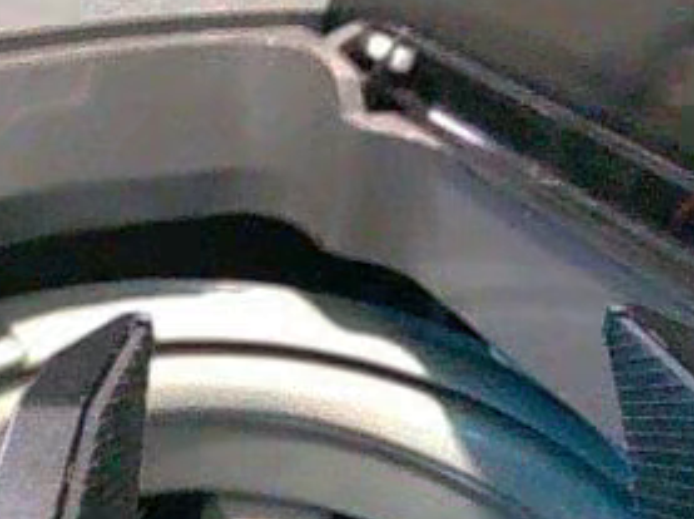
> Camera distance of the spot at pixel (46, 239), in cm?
42.8 cm
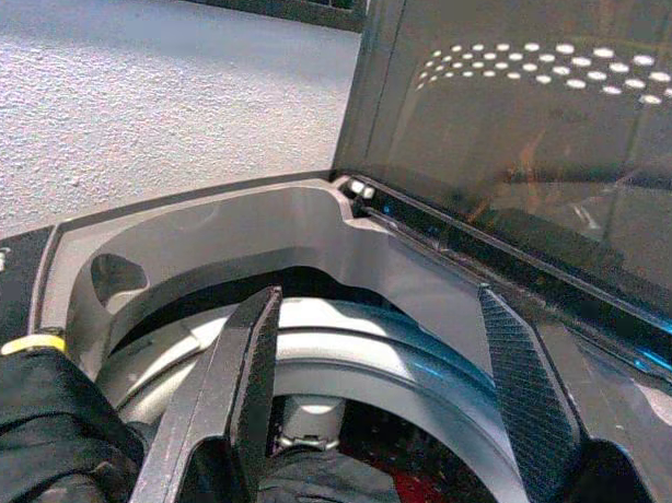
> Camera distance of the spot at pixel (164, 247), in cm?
37.1 cm
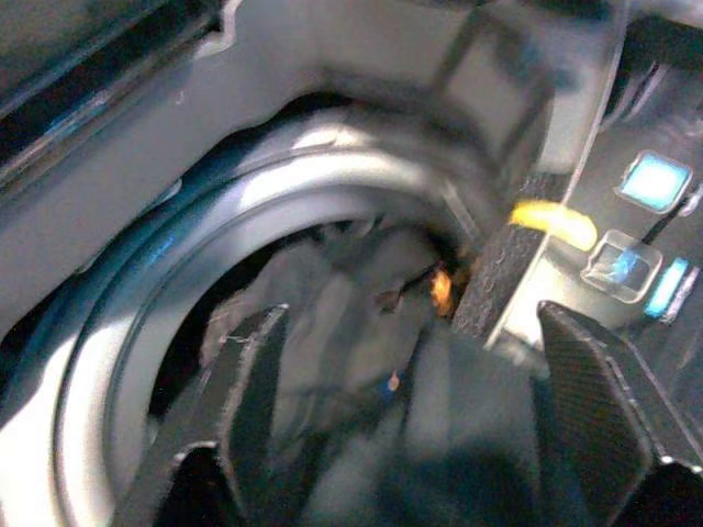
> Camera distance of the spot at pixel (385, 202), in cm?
45.1 cm
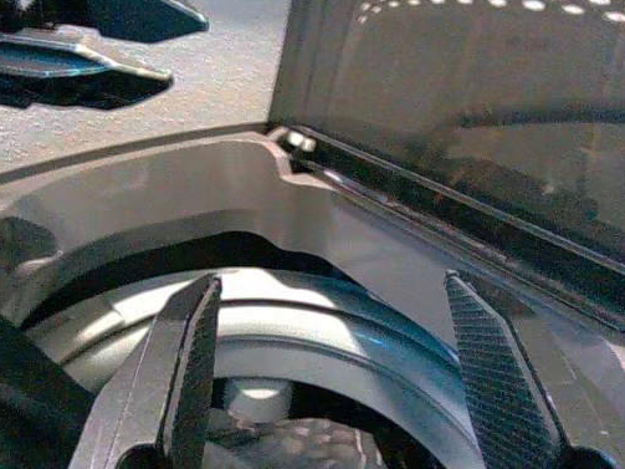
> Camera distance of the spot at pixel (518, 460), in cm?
8.0 cm
